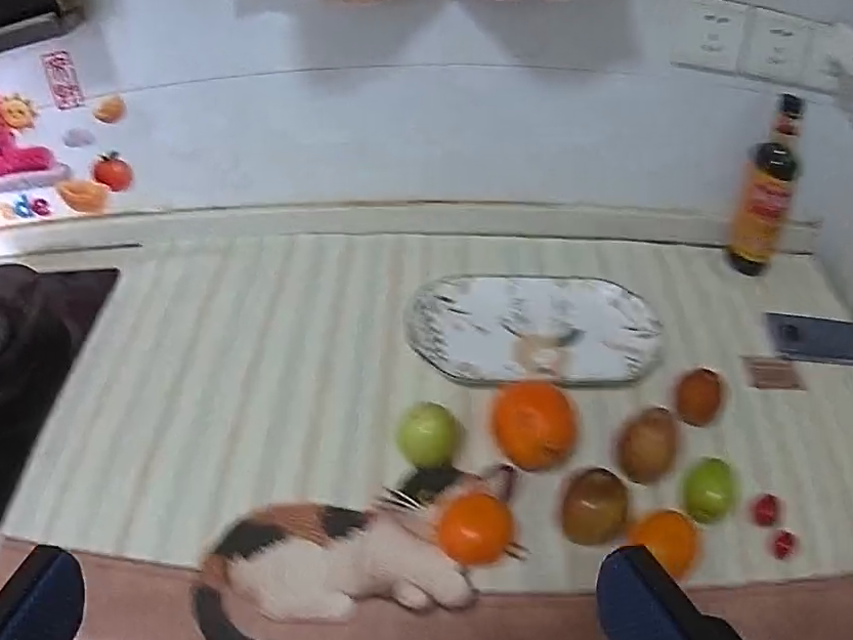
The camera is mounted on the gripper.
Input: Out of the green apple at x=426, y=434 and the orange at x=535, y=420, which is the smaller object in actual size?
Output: the green apple
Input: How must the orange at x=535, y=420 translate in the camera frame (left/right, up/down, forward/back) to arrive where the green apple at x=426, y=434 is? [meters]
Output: left 0.091m, down 0.013m, forward 0.021m
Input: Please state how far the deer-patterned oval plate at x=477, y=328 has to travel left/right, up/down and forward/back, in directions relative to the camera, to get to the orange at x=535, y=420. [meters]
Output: right 0.016m, down 0.087m, back 0.154m
